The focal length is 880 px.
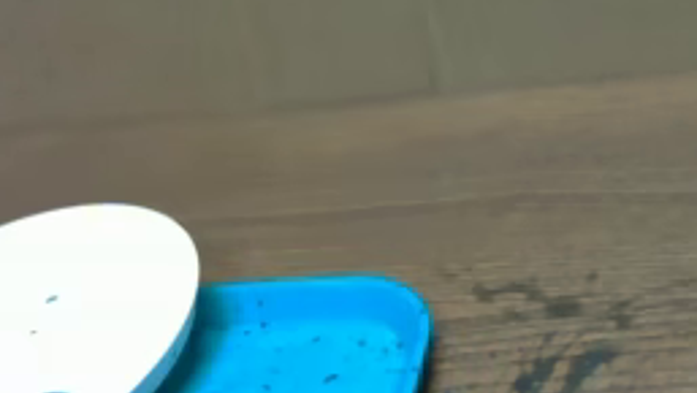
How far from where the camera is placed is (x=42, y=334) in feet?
1.499

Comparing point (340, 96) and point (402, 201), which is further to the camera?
point (340, 96)

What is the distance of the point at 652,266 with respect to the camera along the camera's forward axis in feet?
1.324

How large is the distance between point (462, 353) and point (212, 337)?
0.409 ft

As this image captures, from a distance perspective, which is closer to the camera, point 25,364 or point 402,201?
point 25,364

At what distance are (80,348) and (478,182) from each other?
0.224 meters

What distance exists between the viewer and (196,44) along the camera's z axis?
68.3 cm

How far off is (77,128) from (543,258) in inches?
17.61

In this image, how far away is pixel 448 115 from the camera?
602mm

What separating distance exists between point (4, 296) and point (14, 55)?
0.312m

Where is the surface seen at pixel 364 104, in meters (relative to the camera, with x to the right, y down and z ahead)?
(0.014, -0.069, 0.656)

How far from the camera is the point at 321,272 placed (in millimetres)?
476

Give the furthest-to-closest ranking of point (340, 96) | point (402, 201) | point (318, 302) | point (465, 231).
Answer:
point (340, 96)
point (402, 201)
point (465, 231)
point (318, 302)

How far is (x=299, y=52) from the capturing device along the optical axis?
65.9 centimetres

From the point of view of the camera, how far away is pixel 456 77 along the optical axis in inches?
24.74

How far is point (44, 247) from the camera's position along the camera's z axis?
0.500 m

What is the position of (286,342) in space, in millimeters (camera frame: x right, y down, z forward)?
(-26, 67, 424)

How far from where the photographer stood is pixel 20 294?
0.487m

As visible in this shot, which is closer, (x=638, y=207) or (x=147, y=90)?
(x=638, y=207)

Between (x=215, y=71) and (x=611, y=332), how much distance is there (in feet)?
1.347

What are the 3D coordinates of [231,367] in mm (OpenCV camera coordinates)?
(-50, 76, 418)

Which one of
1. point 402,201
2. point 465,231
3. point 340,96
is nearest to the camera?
point 465,231

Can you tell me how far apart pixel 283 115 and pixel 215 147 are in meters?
0.056
